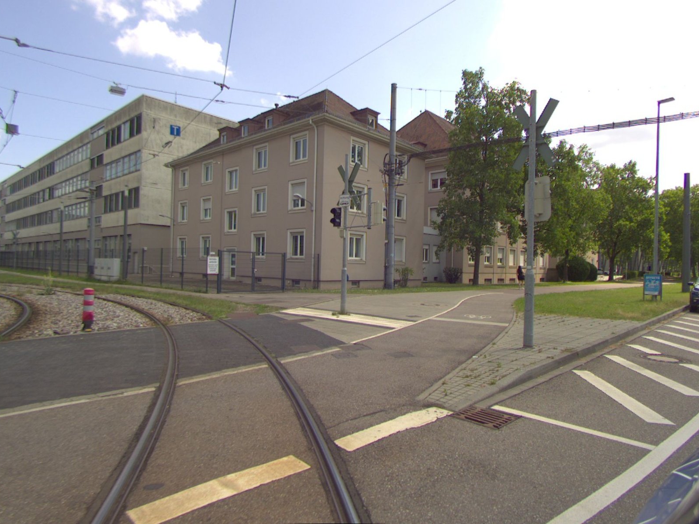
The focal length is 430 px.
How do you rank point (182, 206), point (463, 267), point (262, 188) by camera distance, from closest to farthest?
1. point (262, 188)
2. point (182, 206)
3. point (463, 267)

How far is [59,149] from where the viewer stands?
64876 millimetres

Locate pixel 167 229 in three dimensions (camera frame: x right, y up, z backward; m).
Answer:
(-19.67, 3.32, -46.29)

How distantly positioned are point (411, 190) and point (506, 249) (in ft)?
71.1

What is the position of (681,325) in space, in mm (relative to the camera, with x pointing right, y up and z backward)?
(9050, -1683, -12102)

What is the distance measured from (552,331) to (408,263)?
2268cm

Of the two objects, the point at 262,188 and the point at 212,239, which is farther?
the point at 212,239

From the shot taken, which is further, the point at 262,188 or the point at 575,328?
the point at 262,188

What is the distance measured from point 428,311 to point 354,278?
583 inches

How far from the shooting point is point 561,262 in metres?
57.0

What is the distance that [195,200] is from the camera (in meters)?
36.3

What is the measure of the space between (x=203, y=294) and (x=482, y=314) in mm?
10633

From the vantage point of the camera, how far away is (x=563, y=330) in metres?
9.83

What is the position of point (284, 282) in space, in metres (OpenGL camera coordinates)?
(-3.62, -1.10, -23.83)

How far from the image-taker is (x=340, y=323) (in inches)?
407

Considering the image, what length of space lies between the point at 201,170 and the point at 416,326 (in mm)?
30419

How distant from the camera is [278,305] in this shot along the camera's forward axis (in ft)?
46.1

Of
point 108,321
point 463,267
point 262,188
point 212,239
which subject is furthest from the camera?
point 463,267

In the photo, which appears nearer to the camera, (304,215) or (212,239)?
(304,215)

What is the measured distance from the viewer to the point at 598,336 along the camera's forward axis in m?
9.00

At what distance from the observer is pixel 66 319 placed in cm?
1005

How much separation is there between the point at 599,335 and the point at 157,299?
554 inches

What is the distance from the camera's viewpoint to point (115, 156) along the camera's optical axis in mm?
48835
